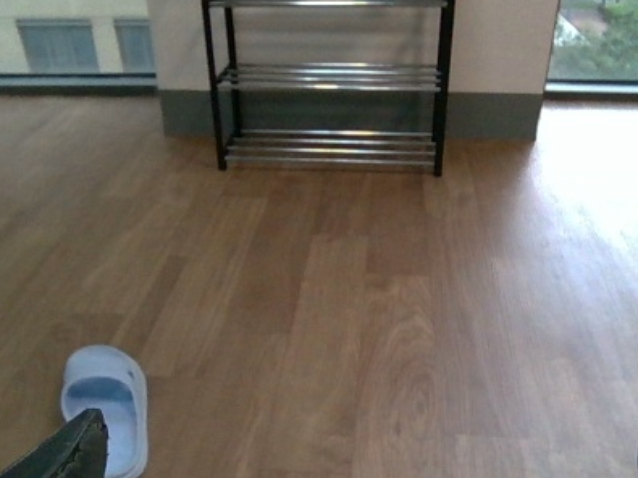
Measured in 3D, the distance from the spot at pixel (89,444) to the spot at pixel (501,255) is 1107 millimeters.
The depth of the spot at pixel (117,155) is 1546 millimeters.
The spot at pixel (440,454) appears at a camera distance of 729 millimeters.
